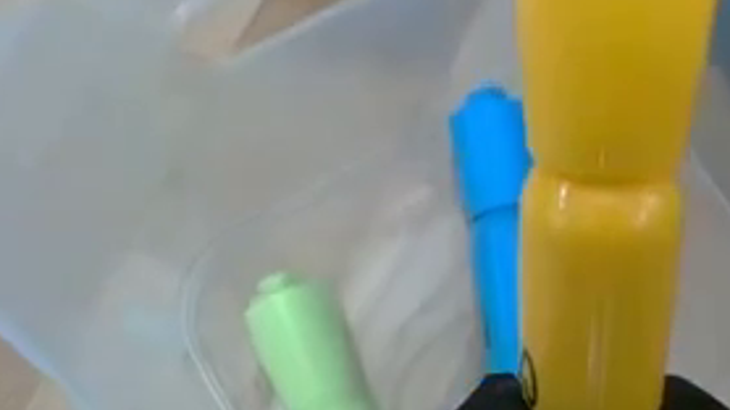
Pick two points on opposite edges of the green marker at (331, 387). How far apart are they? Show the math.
Real size ≈ 1.6 cm
Opposite edges: (288, 405), (364, 374)
Apparent size = √((364 - 288)² + (405 - 374)²) = 82 px
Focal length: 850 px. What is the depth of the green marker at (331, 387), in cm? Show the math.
Distance from the camera = focal length × real size / apparent size = 850 × 1.6 / 82 = 16.6 cm
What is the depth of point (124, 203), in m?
0.193
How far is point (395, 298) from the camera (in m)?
0.191
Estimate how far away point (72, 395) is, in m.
0.182
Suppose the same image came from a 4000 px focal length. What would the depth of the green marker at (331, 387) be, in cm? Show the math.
Distance from the camera = focal length × real size / apparent size = 4000 × 1.6 / 82 = 78.0 cm
